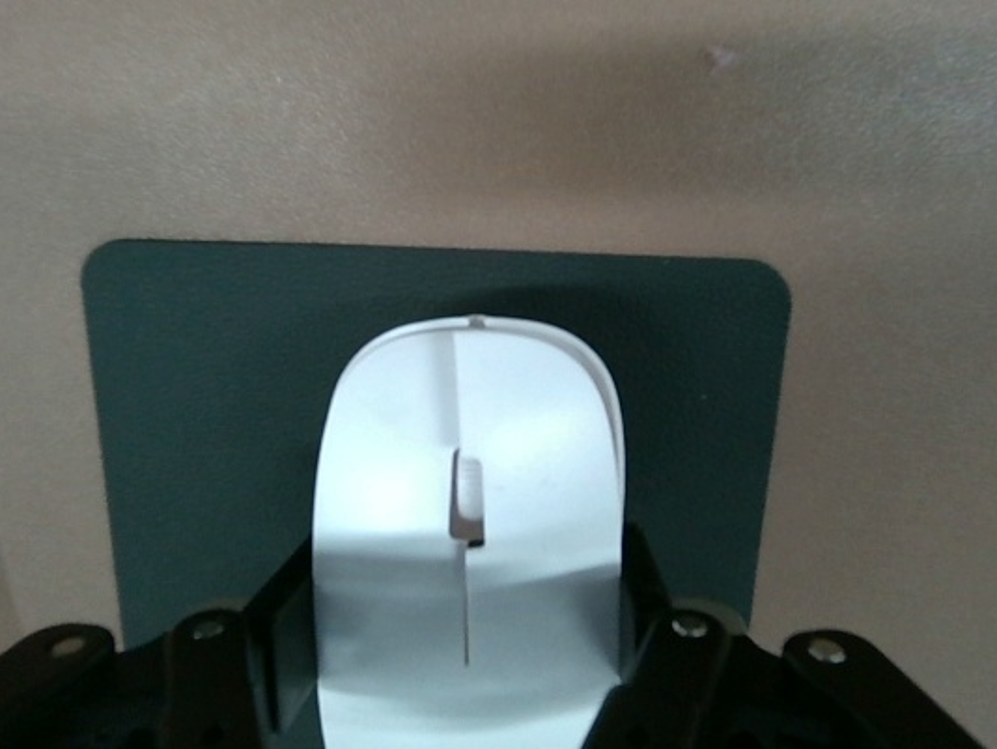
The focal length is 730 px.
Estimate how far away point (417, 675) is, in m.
0.138
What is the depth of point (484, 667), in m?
0.138
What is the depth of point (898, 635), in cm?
18.7
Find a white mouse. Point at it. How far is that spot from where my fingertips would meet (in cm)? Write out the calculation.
Where the fingertips would meet: pixel (475, 582), depth ~ 16.4 cm
White mouse: pixel (467, 514), depth ~ 13.7 cm
Ahead = object depth - fingertip depth = 13.7 - 16.4 = -2.7 cm
Right of the fingertips ~ 0.0 cm
Down from the fingertips ~ -2.3 cm
Straight-line distance = sqrt(ahead**2 + right**2 + down**2) = sqrt((-2.7)**2 + 0.0**2 + (-2.3)**2) = 3.5 cm
